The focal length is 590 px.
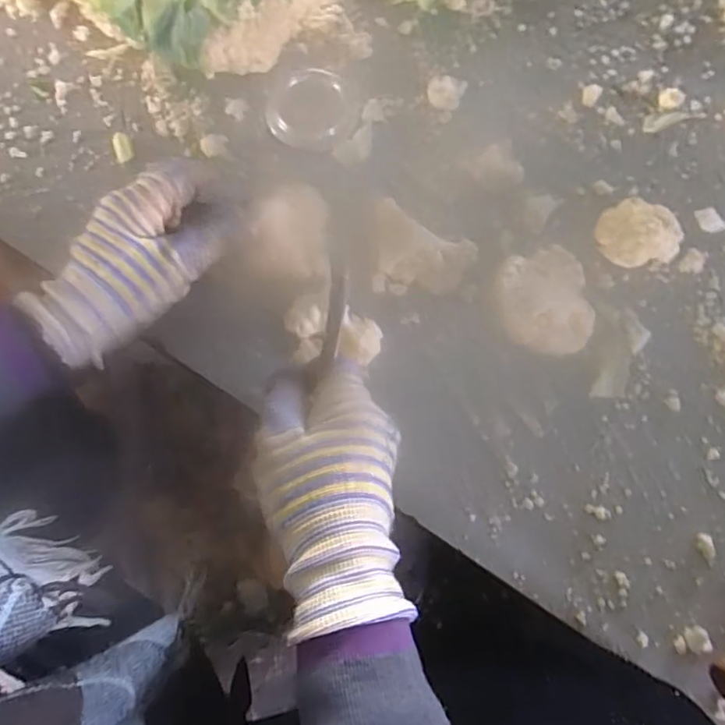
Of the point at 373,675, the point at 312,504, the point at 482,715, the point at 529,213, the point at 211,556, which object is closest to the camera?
the point at 373,675

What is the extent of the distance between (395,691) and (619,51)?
0.430 meters

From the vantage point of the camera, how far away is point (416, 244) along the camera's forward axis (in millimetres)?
357

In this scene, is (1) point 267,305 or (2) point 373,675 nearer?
(2) point 373,675

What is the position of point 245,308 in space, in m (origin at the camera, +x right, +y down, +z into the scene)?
(-0.070, -0.033, 0.353)

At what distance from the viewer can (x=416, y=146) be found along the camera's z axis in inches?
15.47

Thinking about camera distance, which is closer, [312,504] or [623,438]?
[312,504]

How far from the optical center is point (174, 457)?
638 mm

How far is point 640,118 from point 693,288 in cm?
12.6

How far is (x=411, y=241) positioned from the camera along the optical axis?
0.359 meters

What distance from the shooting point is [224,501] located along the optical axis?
0.618m

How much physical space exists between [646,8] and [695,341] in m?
0.253

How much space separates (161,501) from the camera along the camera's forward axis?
0.626 meters

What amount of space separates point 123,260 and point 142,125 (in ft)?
0.507

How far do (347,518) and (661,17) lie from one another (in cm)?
42.2

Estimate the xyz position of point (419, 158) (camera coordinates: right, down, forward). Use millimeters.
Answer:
(37, -134, 387)

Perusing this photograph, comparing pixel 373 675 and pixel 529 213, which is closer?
pixel 373 675

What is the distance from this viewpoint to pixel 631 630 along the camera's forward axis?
0.317 m

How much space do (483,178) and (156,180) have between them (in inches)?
7.93

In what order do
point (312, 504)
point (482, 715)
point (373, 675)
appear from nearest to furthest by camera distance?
point (373, 675) → point (312, 504) → point (482, 715)

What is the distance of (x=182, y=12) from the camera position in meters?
0.352

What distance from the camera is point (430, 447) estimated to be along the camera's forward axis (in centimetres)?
34.5

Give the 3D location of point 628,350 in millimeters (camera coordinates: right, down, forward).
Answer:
(161, -7, 356)
